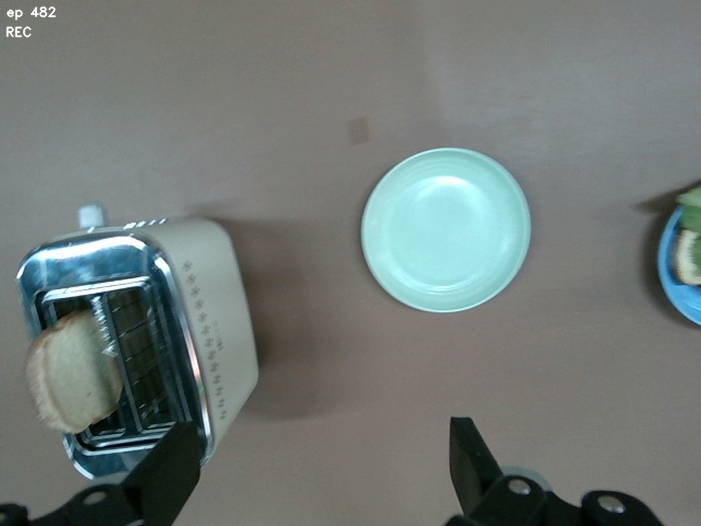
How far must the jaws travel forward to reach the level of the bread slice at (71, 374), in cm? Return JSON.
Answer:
{"answer_cm": 20.6}
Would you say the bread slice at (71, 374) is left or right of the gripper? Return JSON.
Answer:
{"answer": "left"}
